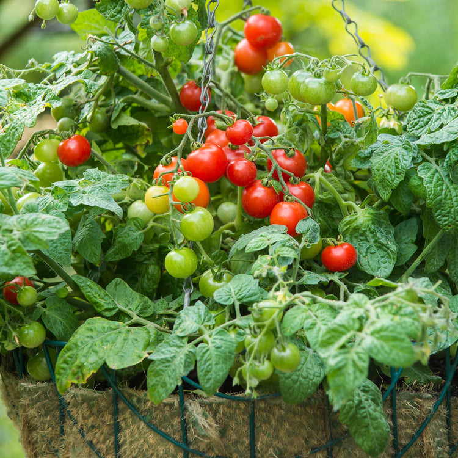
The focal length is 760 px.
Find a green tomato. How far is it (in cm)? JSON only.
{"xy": [212, 283], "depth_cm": 53.5}
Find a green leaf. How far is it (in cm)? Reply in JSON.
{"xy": [99, 350], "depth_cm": 50.3}
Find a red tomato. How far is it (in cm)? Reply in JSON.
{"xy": [207, 162], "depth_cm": 54.5}
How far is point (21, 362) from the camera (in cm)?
58.4
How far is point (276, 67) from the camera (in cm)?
58.9
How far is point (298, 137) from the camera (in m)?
0.626
